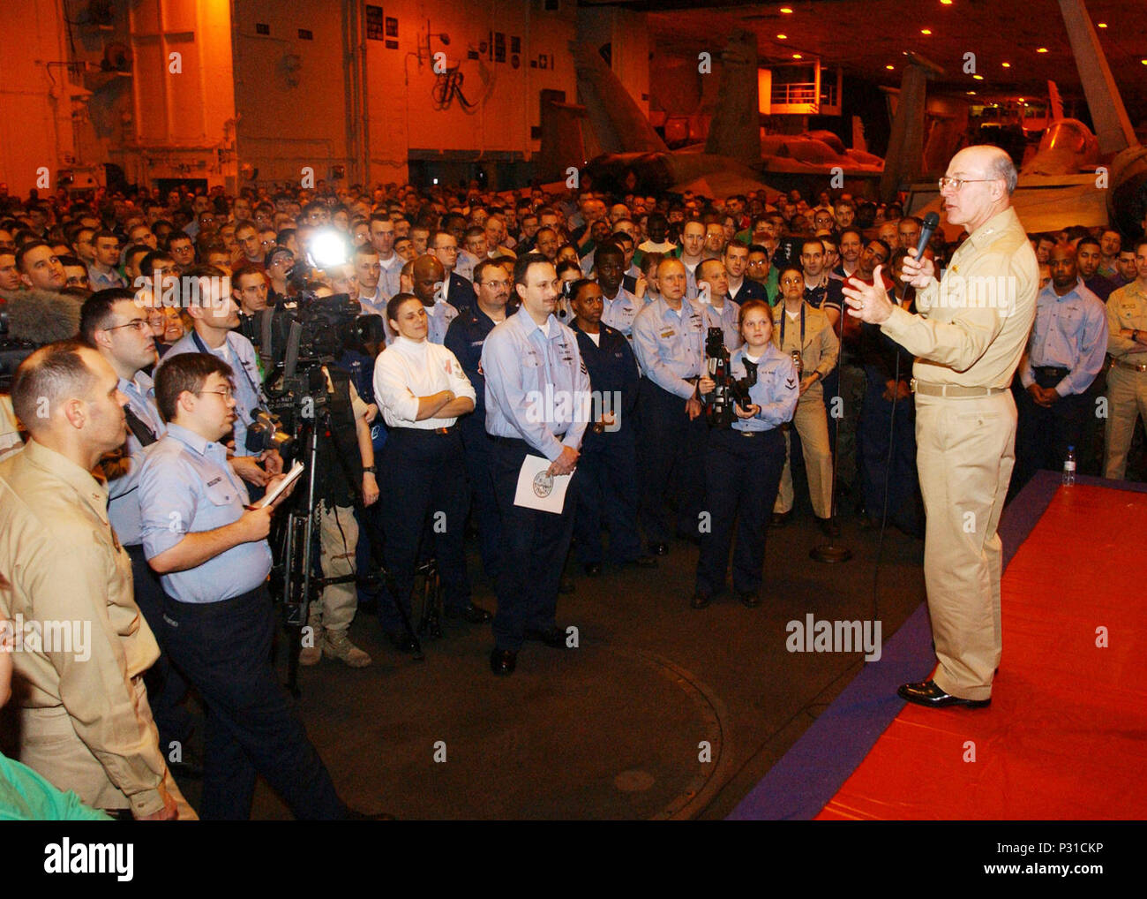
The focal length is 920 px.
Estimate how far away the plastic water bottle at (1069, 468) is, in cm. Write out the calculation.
Edge pixels: (1071, 446), (1068, 485)
Real size ≈ 27.0 cm
Size in the image = √((1071 − 1068)² + (485 − 446)²) = 39 px
Distance from the camera = focal length × real size / size in the image = 920 × 27.0 / 39 = 636.9 cm
